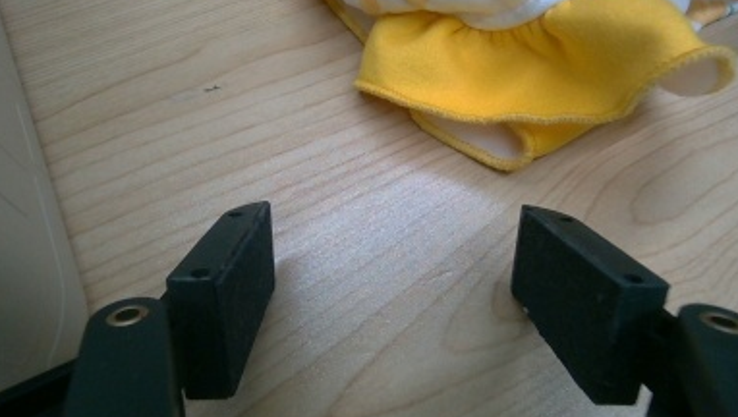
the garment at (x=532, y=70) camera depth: 4.7 inches
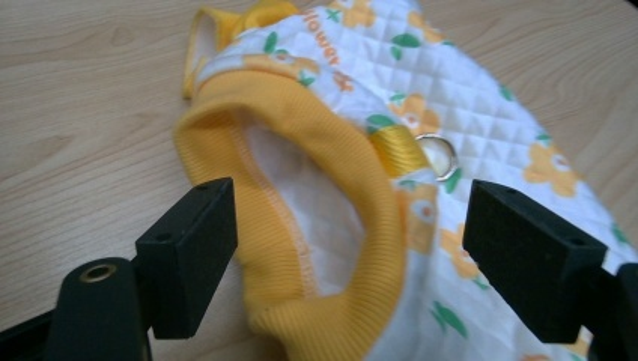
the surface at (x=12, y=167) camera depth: 5.3 inches
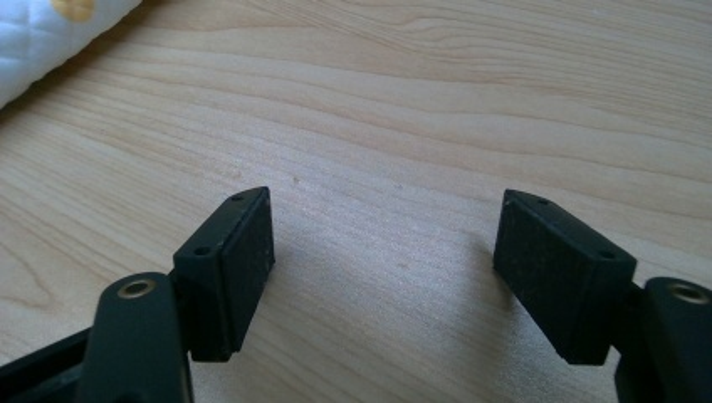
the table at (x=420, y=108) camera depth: 5.2 inches
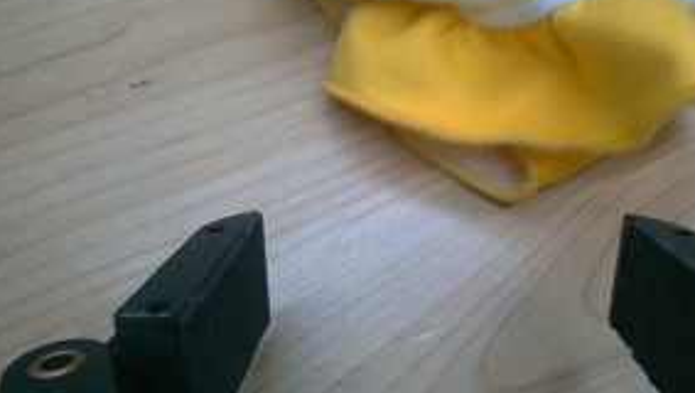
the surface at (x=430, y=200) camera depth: 5.0 inches
